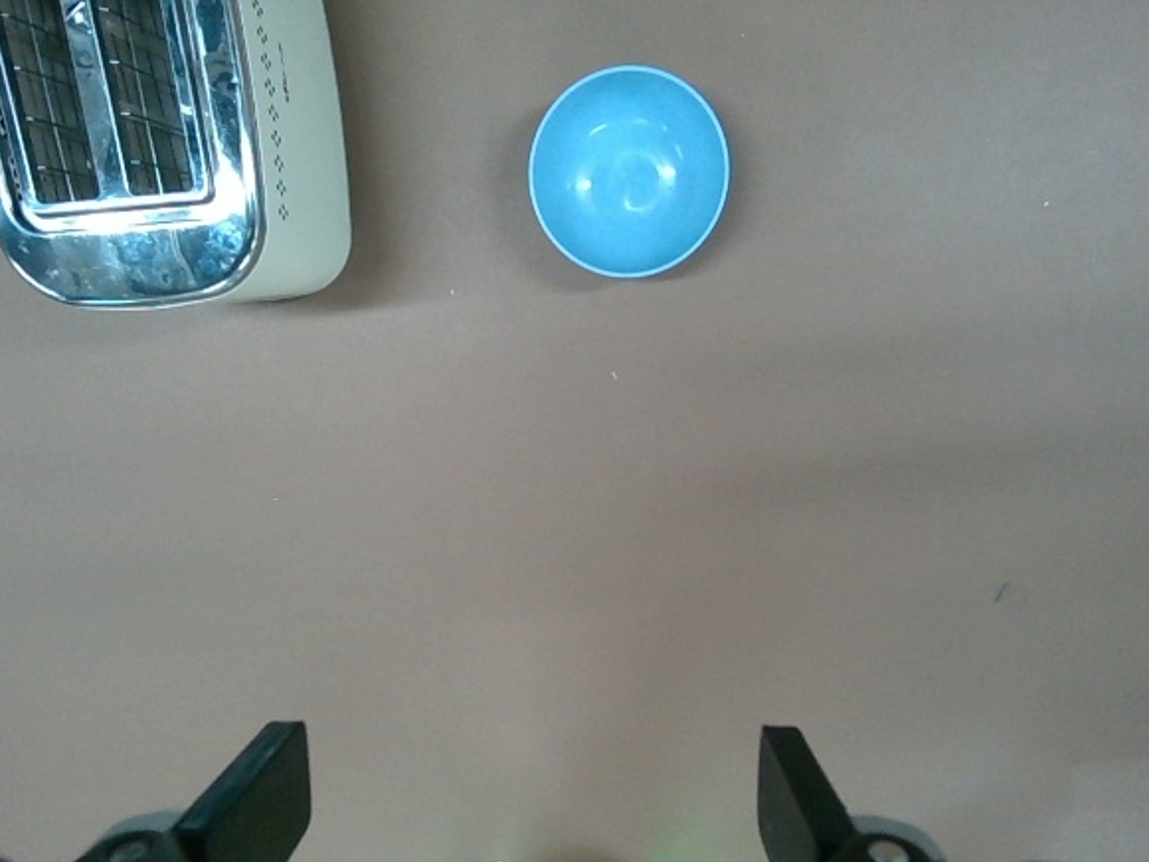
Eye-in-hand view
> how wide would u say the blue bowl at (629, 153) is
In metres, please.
0.14 metres, roughly.
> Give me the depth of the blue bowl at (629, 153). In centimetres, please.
Roughly 55 centimetres.
